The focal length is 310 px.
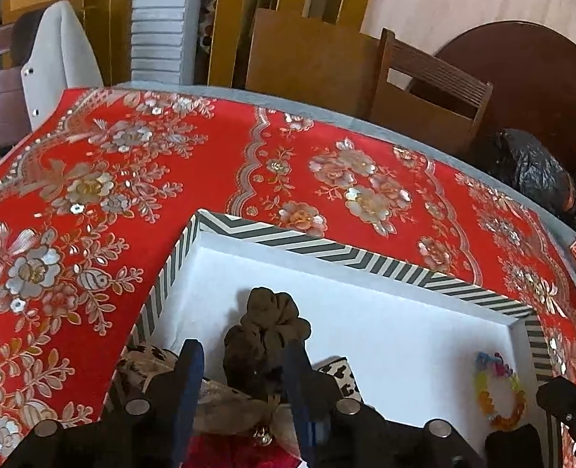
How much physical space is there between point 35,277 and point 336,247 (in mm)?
220

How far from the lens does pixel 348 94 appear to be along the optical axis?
32.37 inches

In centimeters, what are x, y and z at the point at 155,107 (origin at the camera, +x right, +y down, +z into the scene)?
(-17.4, -17.9, 37.4)

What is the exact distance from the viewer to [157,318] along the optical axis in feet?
0.512

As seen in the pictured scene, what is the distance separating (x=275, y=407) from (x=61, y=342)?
13.7cm

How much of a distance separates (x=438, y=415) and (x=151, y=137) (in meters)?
0.388

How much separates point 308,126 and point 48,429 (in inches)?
16.50

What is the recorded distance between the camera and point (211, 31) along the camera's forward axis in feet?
2.925

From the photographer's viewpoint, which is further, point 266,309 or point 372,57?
point 372,57

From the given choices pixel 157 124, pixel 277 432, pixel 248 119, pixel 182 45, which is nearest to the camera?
pixel 277 432

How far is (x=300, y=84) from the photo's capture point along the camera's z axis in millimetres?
833

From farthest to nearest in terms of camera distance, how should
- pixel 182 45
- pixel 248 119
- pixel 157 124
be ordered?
pixel 182 45 → pixel 248 119 → pixel 157 124

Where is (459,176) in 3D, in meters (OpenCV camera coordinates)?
(0.285, -0.101, 0.454)

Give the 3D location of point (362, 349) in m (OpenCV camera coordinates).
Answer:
(0.052, 0.077, 0.196)

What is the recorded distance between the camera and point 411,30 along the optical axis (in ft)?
2.711

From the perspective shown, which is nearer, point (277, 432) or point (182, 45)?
point (277, 432)

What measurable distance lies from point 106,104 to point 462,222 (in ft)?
1.669

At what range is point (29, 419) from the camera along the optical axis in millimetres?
106

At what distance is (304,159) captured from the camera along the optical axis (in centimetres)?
35.7

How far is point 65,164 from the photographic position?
0.262 metres

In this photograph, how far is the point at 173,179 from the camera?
0.912 feet

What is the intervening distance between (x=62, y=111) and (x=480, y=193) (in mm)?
665

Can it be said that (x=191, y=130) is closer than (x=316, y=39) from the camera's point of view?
Yes
